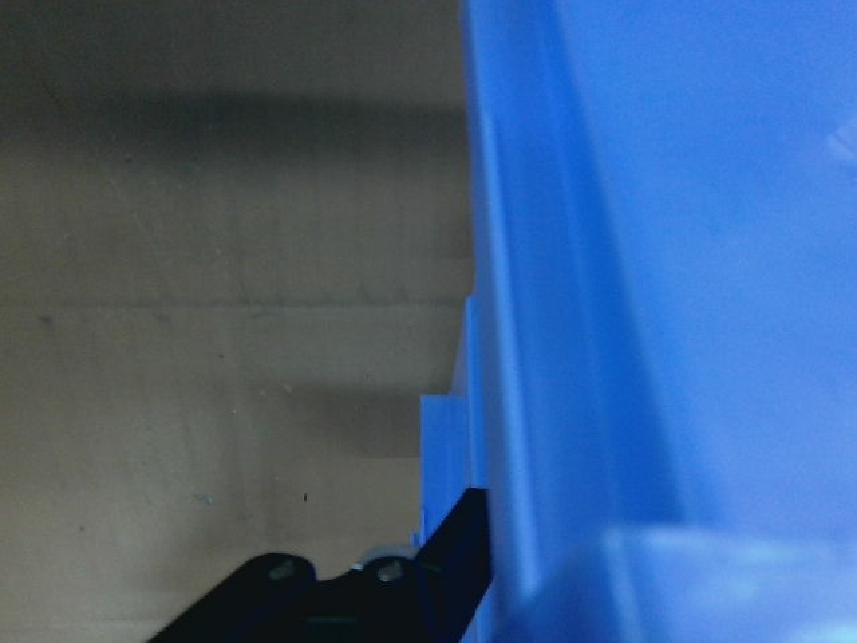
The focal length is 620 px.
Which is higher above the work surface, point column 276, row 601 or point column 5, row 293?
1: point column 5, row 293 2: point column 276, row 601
2
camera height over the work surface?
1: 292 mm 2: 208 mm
1
